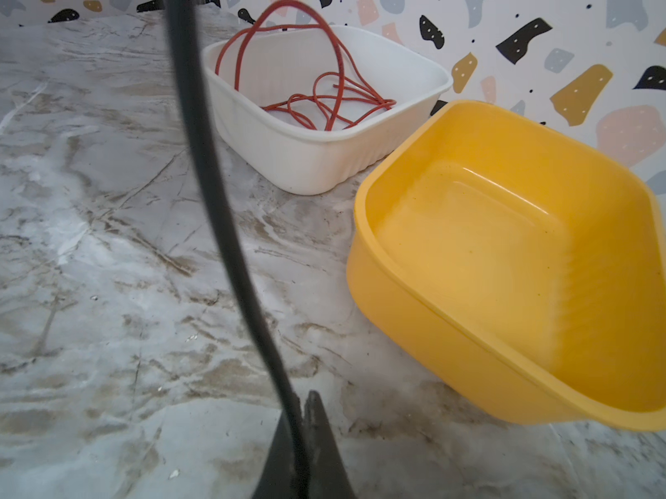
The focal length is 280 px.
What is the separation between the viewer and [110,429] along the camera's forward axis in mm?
121

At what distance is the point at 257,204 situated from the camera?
0.744 feet

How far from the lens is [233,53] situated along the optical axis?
0.830 ft

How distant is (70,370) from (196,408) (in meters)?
0.067

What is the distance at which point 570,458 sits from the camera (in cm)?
17.1

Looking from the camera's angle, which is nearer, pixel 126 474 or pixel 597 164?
pixel 126 474

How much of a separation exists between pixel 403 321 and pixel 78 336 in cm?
17.6

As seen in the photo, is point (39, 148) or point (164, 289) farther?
point (39, 148)

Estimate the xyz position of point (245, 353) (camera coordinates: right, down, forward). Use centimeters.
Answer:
(-5.1, 5.6, 15.7)

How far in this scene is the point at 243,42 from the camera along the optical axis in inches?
10.11

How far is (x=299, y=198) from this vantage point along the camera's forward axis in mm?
242

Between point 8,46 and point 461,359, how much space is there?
1.744 ft

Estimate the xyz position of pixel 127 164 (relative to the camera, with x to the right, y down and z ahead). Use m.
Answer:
(-0.174, -0.067, 0.219)

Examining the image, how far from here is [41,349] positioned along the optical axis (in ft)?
0.430

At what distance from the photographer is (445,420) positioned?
0.540 feet

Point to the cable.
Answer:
(212,185)
